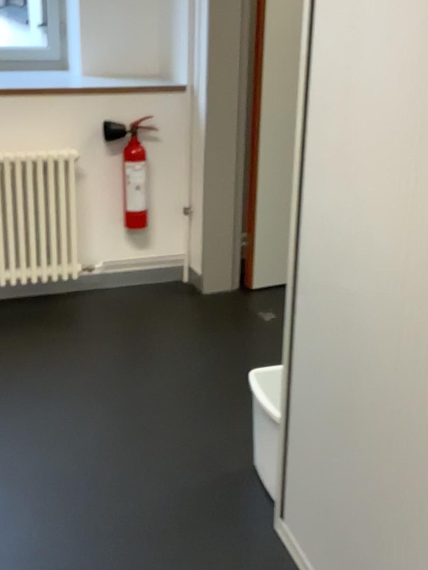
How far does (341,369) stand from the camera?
1.84 meters

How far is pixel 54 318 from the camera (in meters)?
3.70

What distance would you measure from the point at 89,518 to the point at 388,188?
134cm

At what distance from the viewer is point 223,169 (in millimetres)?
3897

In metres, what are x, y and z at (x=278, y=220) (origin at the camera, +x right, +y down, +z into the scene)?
(0.32, -0.32, 4.14)

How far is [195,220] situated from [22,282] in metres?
0.88

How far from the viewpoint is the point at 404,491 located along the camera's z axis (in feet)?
5.30

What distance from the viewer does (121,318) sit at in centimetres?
373

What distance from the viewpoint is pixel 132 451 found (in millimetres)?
2715

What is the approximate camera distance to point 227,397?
3.09 meters

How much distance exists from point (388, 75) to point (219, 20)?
2283 mm

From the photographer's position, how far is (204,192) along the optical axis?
398 centimetres

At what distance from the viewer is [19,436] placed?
278 centimetres

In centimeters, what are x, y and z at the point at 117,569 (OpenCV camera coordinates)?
(-25, 73, 219)

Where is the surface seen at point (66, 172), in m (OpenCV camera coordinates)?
(-0.65, -0.49, 3.69)
